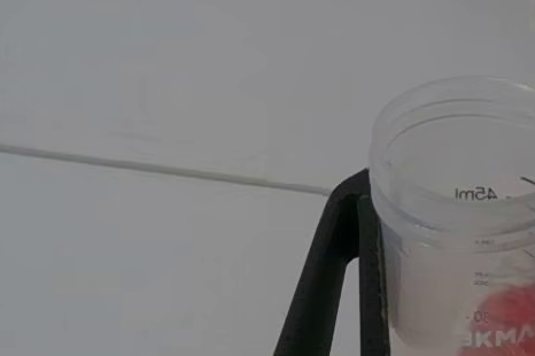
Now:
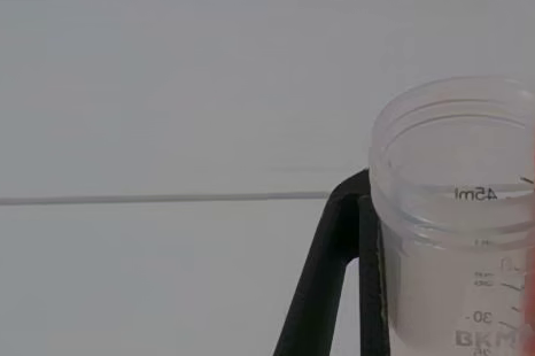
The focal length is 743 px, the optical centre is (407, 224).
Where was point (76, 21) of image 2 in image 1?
out of view
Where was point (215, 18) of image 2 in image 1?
out of view
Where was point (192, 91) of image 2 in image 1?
[13, 22]
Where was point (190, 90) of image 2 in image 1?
[10, 20]
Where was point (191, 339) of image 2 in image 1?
out of view
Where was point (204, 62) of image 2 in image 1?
out of view
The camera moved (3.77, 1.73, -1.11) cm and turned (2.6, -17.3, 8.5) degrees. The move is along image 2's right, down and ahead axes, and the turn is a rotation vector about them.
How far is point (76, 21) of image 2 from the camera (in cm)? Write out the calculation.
Same point in image 1: out of view, so can't triangulate
Depth ≈ 52.8 cm
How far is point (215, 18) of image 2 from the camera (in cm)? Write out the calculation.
Same point in image 1: out of view, so can't triangulate
Depth ≈ 51.7 cm
